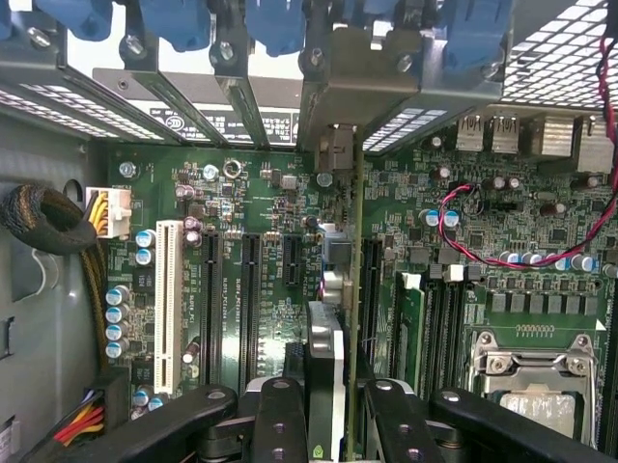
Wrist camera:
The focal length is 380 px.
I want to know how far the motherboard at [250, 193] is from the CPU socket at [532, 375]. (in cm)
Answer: 18.2 centimeters
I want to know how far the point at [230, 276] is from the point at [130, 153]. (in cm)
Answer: 8.0 centimeters
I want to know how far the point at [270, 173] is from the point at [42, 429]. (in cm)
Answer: 15.4 centimeters
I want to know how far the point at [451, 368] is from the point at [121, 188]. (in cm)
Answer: 20.1 centimeters
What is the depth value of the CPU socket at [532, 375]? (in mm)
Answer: 206 millimeters
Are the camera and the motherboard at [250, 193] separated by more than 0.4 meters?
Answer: no
